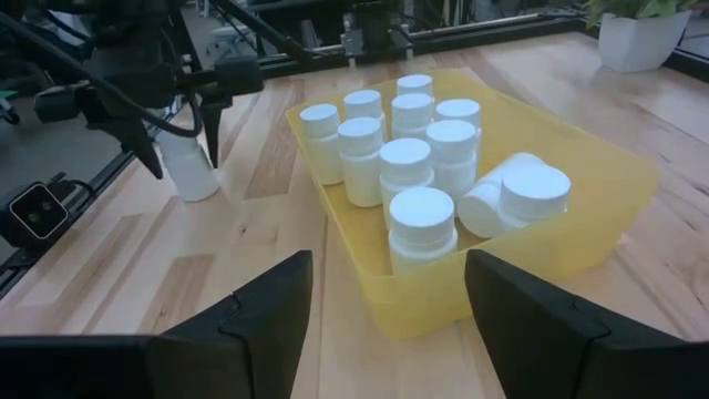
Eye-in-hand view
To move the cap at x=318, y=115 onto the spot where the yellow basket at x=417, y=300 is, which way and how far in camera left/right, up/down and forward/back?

0.067 meters to the right, then 0.131 meters down, then 0.135 meters back.

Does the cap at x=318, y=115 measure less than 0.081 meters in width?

Yes.

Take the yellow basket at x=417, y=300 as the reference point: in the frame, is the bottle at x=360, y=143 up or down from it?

Up.

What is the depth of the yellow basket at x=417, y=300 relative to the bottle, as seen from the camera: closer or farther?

Closer.

